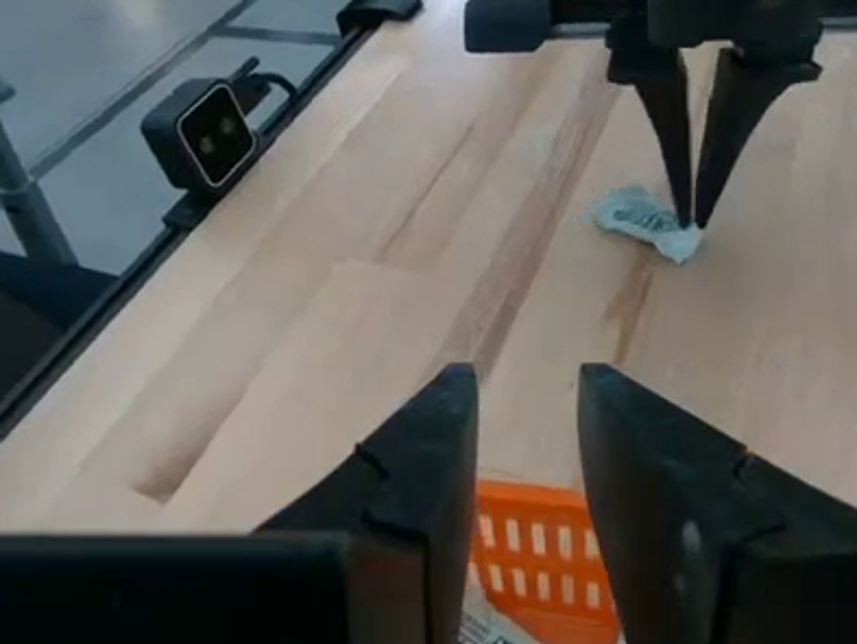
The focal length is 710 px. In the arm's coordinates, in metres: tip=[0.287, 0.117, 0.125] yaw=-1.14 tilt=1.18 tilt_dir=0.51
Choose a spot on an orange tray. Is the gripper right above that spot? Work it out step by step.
Orange tray: pixel (535, 559)
Spot straight below the gripper: below the image
Gap right in the image ≈ -0.007 m
Gap up in the image ≈ 0.019 m
Image right, in the arm's axes = (cos(yaw), sin(yaw)) = (cos(-1.14), sin(-1.14)) = (0.418, -0.909)
Image up, in the arm's axes = (-sin(yaw), cos(yaw)) = (0.909, 0.418)
Move = gap right * image right + gap up * image up = -0.007 * (0.418, -0.909) + 0.019 * (0.909, 0.418) = (0.014, 0.014) m
Goal = tip + move = (0.287, 0.117) + (0.014, 0.014) = (0.301, 0.131) m
Distance to move = sqrt(0.014^2 + 0.014^2) = 0.01980 m
Lined up (within 0.02 m)? 0.01980 < 0.02, so yes
